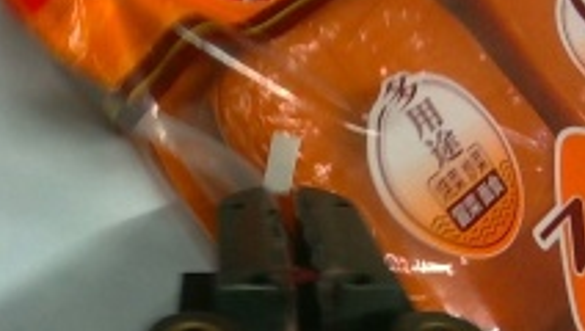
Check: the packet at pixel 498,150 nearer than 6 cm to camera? no
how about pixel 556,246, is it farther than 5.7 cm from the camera yes
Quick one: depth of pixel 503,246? 12.5 cm
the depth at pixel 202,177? 11.0 cm
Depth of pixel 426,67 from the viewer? 13.5 cm
